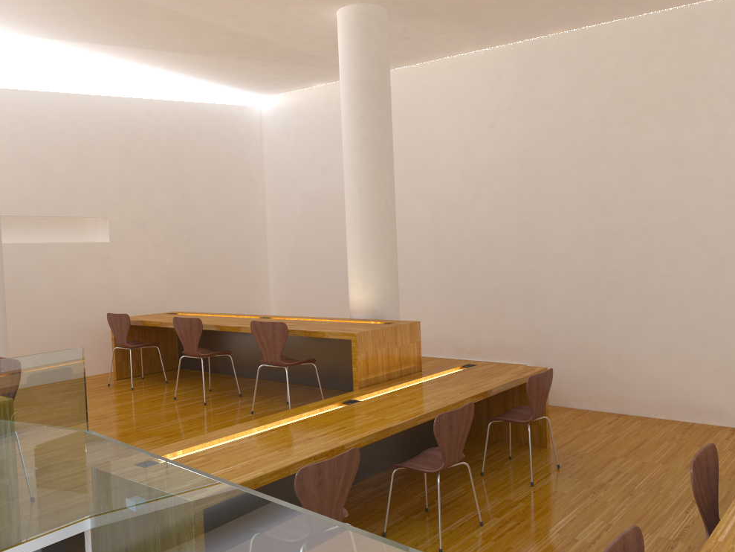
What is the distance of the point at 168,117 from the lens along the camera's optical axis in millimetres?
7564

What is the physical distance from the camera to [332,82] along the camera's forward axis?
7.83 meters

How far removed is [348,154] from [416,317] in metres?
2.41

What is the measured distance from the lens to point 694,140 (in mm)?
5394

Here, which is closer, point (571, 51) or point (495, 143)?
point (571, 51)

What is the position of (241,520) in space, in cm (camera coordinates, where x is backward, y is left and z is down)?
(-214, 41, 79)

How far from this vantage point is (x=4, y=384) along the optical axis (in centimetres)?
268

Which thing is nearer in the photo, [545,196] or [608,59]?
[608,59]

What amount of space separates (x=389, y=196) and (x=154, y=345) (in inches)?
106

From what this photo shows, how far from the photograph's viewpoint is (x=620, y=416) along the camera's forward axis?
5.77 metres

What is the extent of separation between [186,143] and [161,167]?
471 millimetres

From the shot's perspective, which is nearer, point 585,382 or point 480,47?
point 585,382

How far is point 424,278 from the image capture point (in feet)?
23.4

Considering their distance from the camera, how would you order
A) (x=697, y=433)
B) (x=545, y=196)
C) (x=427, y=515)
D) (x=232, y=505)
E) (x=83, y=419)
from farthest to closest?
1. (x=545, y=196)
2. (x=697, y=433)
3. (x=427, y=515)
4. (x=83, y=419)
5. (x=232, y=505)

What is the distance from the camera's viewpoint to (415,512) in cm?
385

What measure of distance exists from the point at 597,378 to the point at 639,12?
10.4 feet

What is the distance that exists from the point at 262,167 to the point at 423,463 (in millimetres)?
5903

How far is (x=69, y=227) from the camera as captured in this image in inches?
271

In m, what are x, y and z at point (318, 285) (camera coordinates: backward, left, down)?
(-8.16, 0.61, 0.11)

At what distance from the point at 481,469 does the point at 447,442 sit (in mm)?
1314

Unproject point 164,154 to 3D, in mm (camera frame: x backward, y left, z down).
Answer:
(-7517, 2319, -1389)

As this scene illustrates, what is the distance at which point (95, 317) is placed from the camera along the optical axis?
685 cm

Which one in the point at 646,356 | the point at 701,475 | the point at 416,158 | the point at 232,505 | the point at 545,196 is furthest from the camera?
the point at 416,158
